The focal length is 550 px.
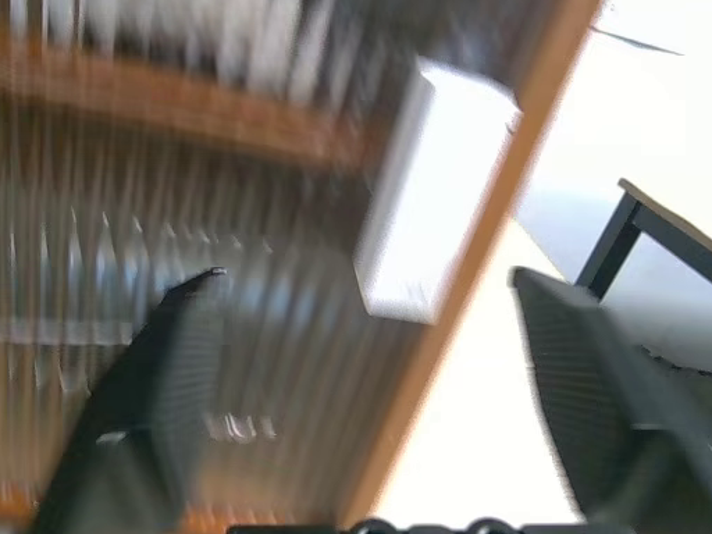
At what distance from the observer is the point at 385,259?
0.464 feet

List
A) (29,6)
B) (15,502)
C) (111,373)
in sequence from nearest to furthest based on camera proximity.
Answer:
(111,373)
(29,6)
(15,502)

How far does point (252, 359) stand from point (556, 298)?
0.329ft

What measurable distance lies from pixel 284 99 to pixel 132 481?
91mm

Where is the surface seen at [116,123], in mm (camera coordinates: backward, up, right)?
(-124, 34, -56)

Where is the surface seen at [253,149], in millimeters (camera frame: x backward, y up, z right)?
(-135, 29, -25)

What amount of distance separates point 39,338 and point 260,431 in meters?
0.076

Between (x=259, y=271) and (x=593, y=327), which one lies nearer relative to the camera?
(x=593, y=327)

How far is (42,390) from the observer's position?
163mm

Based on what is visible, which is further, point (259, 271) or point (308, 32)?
point (259, 271)

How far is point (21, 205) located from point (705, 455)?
0.145 metres

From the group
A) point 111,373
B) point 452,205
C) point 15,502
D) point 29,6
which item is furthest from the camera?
point 15,502

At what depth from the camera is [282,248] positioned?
0.151m

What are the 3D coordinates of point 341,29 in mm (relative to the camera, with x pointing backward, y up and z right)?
(-124, 54, -3)

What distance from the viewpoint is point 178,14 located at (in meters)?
0.116

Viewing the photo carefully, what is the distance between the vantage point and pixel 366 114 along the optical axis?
135 millimetres

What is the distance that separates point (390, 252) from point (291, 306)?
0.038m

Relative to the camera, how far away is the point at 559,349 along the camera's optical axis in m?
0.096

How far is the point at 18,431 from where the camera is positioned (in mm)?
170

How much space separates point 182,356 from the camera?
85mm

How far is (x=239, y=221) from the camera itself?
145 millimetres

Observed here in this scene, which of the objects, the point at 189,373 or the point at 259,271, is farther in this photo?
the point at 259,271

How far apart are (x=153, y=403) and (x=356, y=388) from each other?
113 millimetres
